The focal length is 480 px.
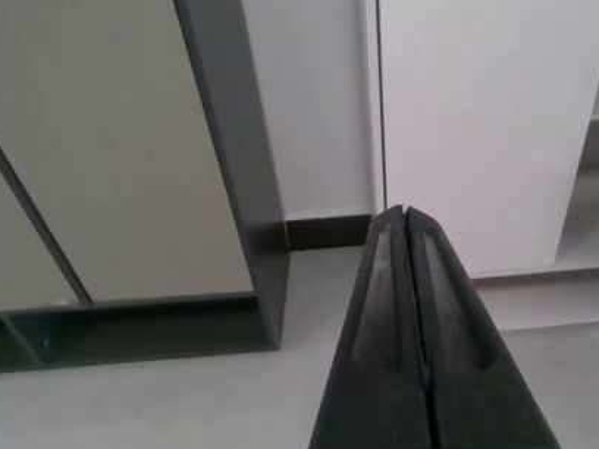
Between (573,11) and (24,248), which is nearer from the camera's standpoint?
(573,11)

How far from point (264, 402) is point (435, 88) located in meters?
0.391

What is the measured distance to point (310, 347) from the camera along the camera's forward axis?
1.989 ft

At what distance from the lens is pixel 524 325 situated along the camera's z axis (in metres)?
0.555

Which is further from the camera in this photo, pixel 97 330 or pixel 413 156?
pixel 97 330

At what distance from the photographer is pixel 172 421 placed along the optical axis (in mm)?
557

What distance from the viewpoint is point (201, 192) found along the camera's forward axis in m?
0.464

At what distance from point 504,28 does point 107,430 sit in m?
0.573

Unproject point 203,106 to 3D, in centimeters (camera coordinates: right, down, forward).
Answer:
(-7.7, -9.7, 41.2)

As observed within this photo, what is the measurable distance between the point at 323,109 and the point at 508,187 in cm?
27.8

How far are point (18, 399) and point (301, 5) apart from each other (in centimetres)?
57.4

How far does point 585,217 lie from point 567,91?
0.240 m

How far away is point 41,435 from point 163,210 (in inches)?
12.39

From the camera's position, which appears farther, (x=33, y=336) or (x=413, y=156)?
(x=33, y=336)

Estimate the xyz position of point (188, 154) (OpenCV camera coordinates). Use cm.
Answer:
(-9.5, -6.0, 43.9)

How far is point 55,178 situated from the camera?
18.06 inches

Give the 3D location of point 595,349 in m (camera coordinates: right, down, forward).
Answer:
(0.360, 0.153, 0.532)

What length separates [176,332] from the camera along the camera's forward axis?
0.634 metres

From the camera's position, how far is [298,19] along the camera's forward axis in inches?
22.25

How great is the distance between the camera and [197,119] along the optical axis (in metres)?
0.418

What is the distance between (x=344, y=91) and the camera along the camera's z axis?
61.4cm
